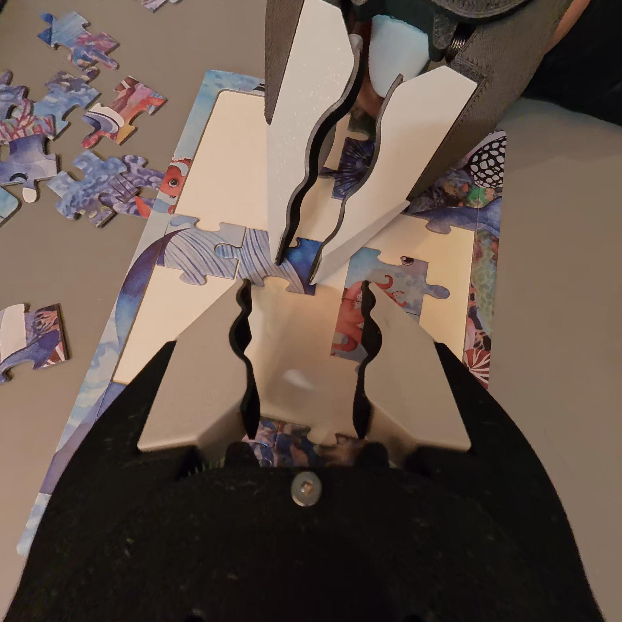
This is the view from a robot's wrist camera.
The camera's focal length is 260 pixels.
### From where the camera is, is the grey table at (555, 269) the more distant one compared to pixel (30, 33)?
No.

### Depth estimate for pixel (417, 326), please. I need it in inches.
~4.0 inches.

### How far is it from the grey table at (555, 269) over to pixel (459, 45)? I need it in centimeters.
~14.2 centimeters.

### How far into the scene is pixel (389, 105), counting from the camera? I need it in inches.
~3.8 inches.

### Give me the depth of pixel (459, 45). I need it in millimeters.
~90 millimeters.

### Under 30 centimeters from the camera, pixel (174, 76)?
Yes.

